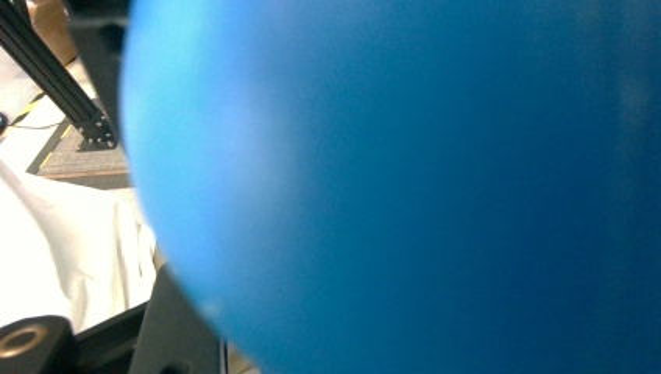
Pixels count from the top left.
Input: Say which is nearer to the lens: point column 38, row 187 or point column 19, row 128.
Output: Point column 38, row 187
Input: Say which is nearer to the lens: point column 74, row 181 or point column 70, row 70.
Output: Point column 74, row 181
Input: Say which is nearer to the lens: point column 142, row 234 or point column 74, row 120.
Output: Point column 142, row 234
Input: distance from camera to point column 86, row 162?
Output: 4.5 feet
